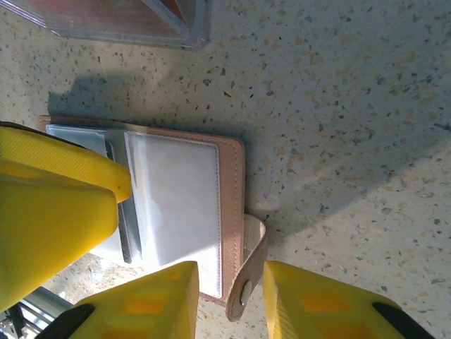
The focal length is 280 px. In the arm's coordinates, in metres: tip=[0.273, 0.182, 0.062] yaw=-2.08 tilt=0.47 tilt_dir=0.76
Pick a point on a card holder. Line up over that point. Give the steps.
Card holder: pixel (188, 174)
Spot straight below the gripper: (276, 209)
Offset right in the picture ≈ -0.044 m
Offset up in the picture ≈ 0.017 m
Picture right, in the arm's axes = (cos(yaw), sin(yaw)) = (cos(-2.08), sin(-2.08)) = (-0.487, -0.873)
Picture up, in the arm's axes = (-sin(yaw), cos(yaw)) = (0.873, -0.487)
Move = offset right × picture right + offset up × picture up = -0.044 × (-0.487, -0.873) + 0.017 × (0.873, -0.487) = (0.036, 0.030) m
Target = tip + move = (0.273, 0.182) + (0.036, 0.030) = (0.309, 0.212) m
Distance to move = √(0.036² + 0.030²) = 0.047 m
Lined up before moving (within 0.02 m)? 0.047 ≥ 0.02, so no
